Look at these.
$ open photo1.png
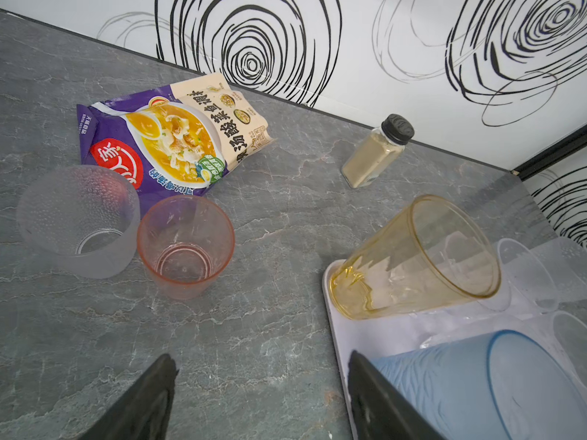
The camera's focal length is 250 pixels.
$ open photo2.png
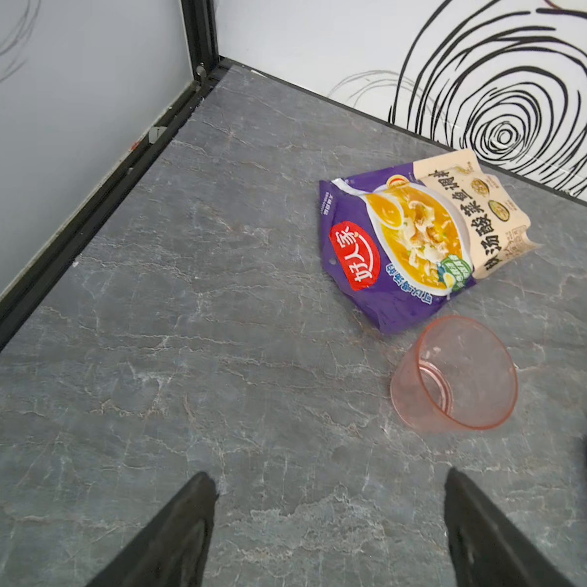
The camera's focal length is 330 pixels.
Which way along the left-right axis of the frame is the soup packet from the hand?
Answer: right
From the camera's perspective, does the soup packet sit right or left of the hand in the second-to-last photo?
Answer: left
